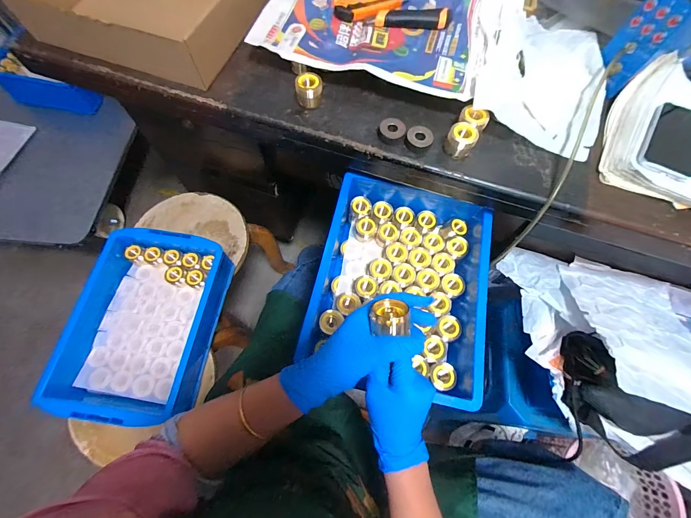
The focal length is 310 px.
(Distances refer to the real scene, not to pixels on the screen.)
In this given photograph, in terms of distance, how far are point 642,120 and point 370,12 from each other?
1.578ft

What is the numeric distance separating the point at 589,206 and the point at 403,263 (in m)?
0.284

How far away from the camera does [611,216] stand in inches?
17.43

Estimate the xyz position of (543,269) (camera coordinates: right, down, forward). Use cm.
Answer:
(41.0, 2.1, 63.4)

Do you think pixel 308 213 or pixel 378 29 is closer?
pixel 378 29

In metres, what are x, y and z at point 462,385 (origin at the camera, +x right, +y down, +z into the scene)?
(0.186, 0.200, 0.484)

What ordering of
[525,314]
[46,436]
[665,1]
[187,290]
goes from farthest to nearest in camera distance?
[46,436] > [187,290] > [525,314] > [665,1]

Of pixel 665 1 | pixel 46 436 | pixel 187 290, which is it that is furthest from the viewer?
pixel 46 436

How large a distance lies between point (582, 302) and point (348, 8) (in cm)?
65.6

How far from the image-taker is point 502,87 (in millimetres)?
453

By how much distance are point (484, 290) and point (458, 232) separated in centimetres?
14.1

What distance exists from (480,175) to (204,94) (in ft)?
1.495

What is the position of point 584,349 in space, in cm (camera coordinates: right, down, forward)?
(42.3, 16.1, 54.1)

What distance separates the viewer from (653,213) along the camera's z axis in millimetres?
445

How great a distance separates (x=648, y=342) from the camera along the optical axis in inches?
19.03

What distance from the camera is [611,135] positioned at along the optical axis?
0.489m

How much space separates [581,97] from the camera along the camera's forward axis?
1.576 ft

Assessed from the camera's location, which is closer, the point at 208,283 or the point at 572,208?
the point at 572,208

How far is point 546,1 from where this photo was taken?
605mm

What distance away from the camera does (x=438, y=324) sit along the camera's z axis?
0.498 meters

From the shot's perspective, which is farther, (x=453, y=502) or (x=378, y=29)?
(x=378, y=29)

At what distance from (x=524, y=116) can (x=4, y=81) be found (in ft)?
4.864

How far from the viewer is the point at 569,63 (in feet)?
1.628
